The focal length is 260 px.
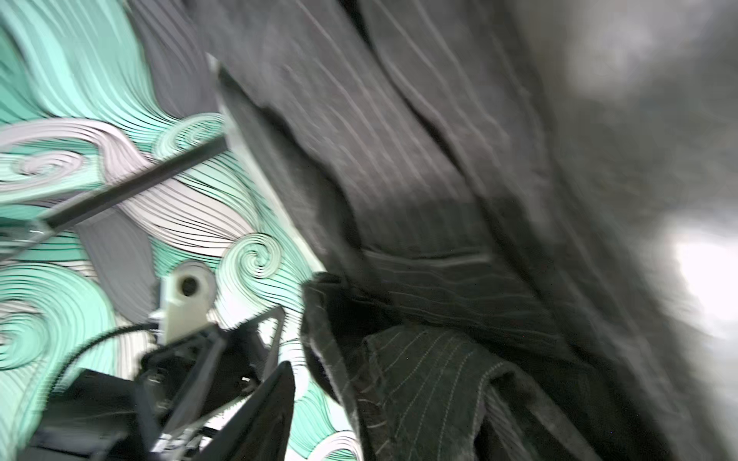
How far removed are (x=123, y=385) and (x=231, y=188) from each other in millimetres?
459

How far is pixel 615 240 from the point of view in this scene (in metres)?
0.074

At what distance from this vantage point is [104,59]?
287 mm

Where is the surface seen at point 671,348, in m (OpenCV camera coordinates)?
(0.089, 0.035, 0.078)

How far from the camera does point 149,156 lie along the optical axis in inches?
20.16

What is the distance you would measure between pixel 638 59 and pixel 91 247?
0.785 metres

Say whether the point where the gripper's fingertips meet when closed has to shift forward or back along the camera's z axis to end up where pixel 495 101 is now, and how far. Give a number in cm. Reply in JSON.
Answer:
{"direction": "back", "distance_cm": 2.3}

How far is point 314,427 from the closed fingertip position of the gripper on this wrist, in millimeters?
761

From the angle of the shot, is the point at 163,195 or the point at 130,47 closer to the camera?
the point at 130,47

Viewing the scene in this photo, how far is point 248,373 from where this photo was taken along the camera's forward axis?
277 mm

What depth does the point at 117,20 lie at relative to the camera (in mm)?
258

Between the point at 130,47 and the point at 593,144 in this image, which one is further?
the point at 130,47

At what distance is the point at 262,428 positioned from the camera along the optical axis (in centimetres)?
6.8

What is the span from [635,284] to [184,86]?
52.5cm

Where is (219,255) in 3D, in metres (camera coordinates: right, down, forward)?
(-0.383, 0.065, 0.625)

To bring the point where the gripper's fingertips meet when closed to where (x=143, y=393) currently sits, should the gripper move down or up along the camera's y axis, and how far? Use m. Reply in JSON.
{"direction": "down", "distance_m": 0.075}

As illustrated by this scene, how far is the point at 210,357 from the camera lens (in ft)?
0.688

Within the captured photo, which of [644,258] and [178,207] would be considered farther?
[178,207]

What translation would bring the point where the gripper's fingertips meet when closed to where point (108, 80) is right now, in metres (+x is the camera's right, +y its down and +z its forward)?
(-0.326, -0.217, 0.219)

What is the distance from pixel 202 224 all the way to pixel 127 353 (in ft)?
0.921

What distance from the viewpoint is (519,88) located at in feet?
0.220

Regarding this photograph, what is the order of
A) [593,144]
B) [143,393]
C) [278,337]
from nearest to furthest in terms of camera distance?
[593,144] → [143,393] → [278,337]

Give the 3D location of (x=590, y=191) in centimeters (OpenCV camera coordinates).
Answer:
(5.9, -0.9, 7.1)

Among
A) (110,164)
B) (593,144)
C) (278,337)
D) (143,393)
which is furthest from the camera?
(110,164)

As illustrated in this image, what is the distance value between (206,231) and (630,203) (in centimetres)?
72.5

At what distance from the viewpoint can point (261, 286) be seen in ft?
2.163

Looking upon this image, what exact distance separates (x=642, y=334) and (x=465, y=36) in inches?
3.99
